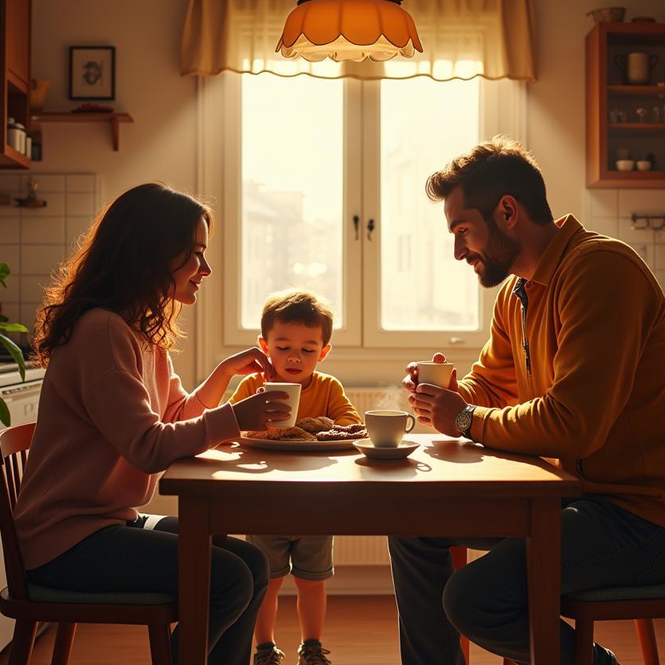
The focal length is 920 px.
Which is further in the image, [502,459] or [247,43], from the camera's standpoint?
[247,43]

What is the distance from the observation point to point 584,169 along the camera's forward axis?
3749mm

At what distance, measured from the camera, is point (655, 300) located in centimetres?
180

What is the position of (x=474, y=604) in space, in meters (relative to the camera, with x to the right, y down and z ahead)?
(0.27, 0.51, 1.71)

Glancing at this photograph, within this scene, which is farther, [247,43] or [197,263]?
[247,43]

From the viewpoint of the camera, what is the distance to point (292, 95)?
12.4 feet

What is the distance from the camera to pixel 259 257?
3.79 m

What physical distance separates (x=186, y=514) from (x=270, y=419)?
30 centimetres

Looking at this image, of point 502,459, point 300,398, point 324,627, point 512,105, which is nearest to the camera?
point 502,459

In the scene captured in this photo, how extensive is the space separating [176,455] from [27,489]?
341 millimetres

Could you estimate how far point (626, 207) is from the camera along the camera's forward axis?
3.77 m

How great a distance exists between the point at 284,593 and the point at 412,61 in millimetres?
2175

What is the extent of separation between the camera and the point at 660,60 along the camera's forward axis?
3.76 metres

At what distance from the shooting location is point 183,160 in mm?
3746

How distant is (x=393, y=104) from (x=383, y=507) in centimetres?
256

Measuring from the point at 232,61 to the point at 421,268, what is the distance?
1.12 metres

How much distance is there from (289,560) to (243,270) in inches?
57.5

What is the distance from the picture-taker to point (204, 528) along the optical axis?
1557 millimetres

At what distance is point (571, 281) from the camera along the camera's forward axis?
1803 mm

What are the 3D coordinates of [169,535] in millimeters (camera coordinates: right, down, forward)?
(-316, 396, 1786)

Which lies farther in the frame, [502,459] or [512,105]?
[512,105]

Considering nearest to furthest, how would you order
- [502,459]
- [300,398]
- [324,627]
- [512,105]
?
1. [502,459]
2. [300,398]
3. [324,627]
4. [512,105]

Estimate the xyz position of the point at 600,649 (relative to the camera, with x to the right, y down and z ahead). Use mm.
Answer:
(535, 633, 1803)
